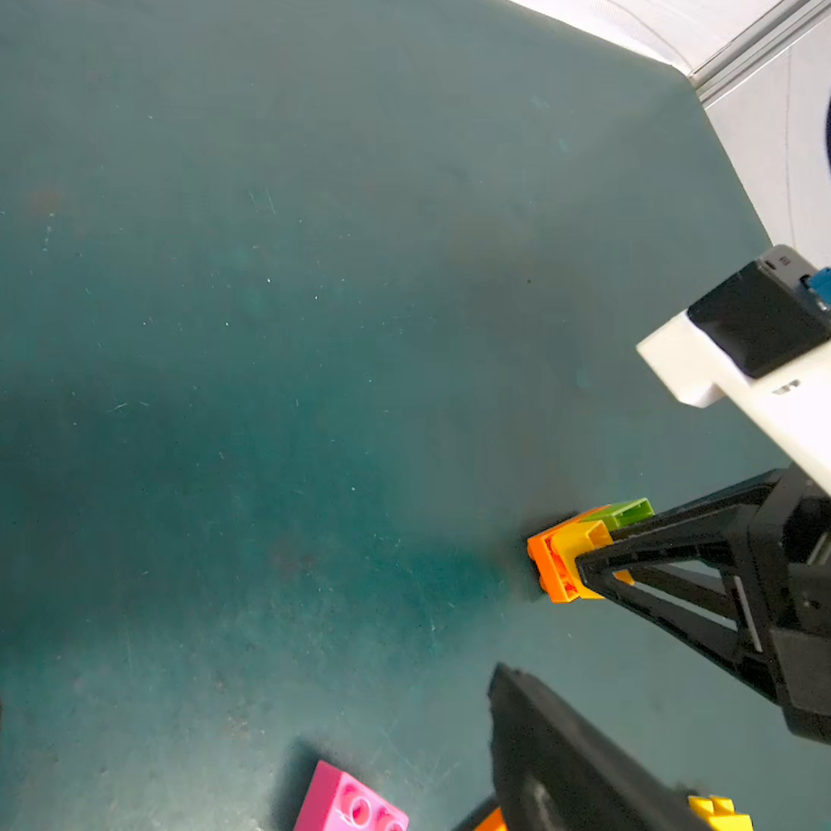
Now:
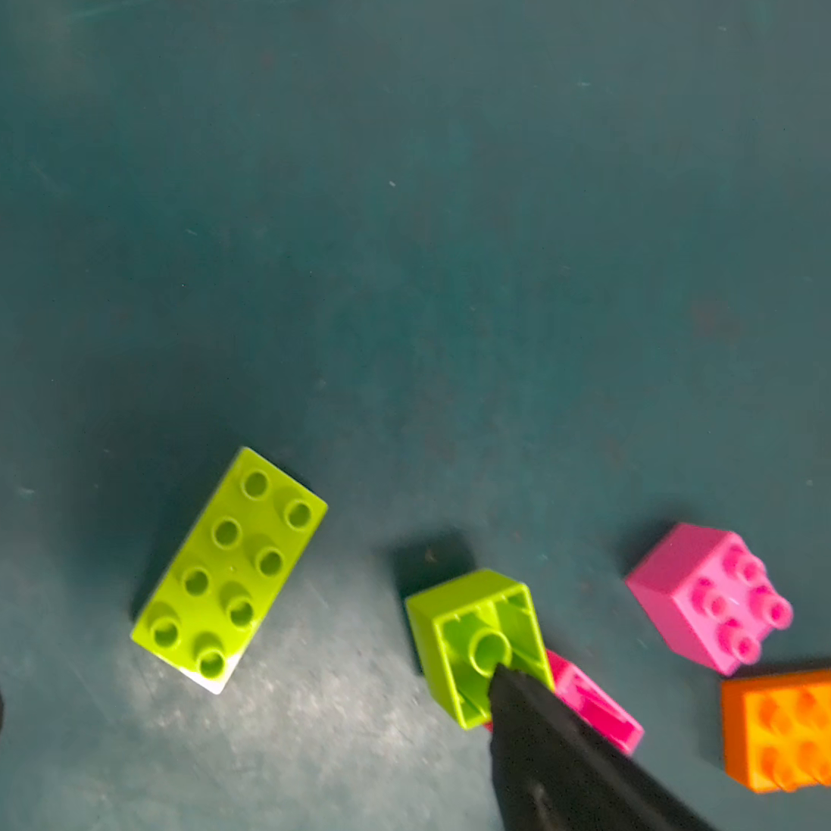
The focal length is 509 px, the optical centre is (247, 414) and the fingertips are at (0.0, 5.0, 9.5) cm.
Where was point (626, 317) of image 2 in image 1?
[214, 592]
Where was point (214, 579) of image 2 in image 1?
out of view
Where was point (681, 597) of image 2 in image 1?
out of view
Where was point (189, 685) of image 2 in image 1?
out of view
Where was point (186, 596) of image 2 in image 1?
out of view
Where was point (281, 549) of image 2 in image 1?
out of view
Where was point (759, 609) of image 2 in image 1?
out of view
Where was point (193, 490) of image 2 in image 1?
out of view
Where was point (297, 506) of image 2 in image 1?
out of view
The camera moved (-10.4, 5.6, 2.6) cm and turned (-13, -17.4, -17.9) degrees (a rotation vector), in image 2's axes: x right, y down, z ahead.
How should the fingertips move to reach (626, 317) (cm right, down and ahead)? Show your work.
Same point in image 1: (214, 592)
Lens distortion: small
Corrected for the turn = (214, 592) rotated by (13, 17.4, 17.9) degrees = (332, 478)
Parallax in x = 332 - 626 = -294 px
Pixels from centre = 332 - 247 = 85 px
Depth = (focal length · move right - pixels from centre · move ahead) / parallax = (509 · (-10.4) - 85 · 2.6) / (-294) = (-5293.6 - 221) / (-294) = -5514.6 / (-294) = 18.8 cm
Right of the camera ≈ 14.1 cm
Down from the camera ≈ -3.4 cm
From the fingertips = (right, down, depth) - fingertips = (14.1, -3.4, 18.8) - (0.0, 5.0, 9.5) = (14.1, -8.4, 9.3) cm
Between the fingers? no
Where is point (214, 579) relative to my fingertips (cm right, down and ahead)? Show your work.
Same point in image 1: out of view, so can't triangulate
Depth ≈ 15.0 cm
Right of the camera ≈ -1.0 cm
Down from the camera ≈ 4.6 cm
From the fingertips = (right, down, depth) - fingertips = (-1.0, 4.6, 15.0) - (0.0, 5.0, 9.5) = (-1.0, -0.4, 5.5) cm
Between the fingers? no
